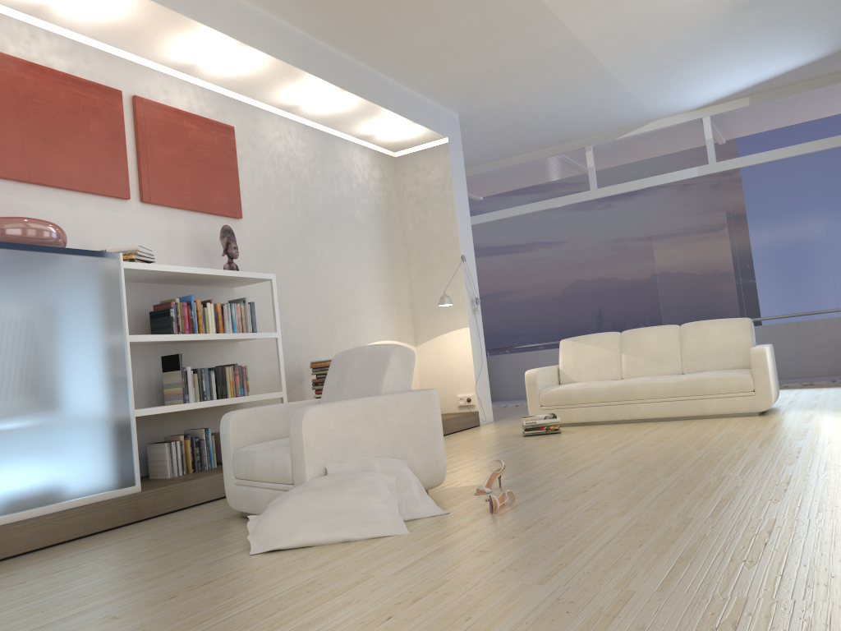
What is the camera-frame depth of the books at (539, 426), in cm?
651.0
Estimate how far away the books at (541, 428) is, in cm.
650.3
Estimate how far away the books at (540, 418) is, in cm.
651.5
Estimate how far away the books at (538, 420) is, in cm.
651.2
